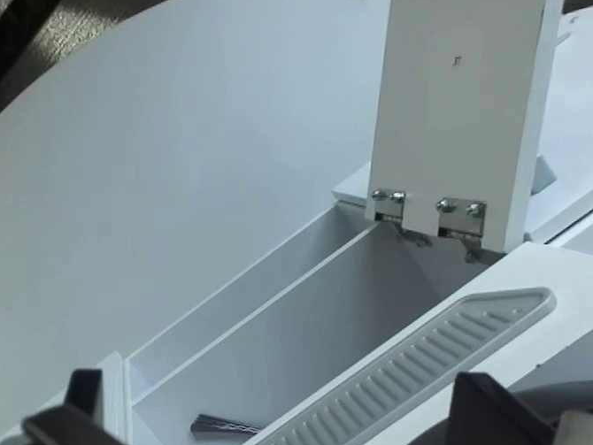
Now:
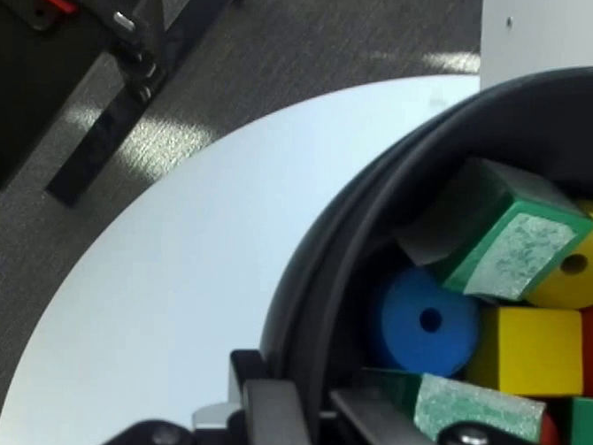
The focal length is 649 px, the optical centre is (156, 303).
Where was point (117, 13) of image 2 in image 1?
out of view
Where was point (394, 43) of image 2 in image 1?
out of view
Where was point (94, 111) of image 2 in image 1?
out of view
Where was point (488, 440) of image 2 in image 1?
on the gripper
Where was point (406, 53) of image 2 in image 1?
out of view
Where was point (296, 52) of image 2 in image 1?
out of view
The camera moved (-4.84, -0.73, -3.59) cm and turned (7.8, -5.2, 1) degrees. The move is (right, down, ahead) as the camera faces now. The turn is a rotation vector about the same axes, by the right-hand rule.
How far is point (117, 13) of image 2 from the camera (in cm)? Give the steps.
Same point in image 1: out of view, so can't triangulate
Depth: about 51.5 cm
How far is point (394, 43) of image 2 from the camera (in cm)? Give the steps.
Same point in image 1: out of view, so can't triangulate
Depth: about 136.4 cm
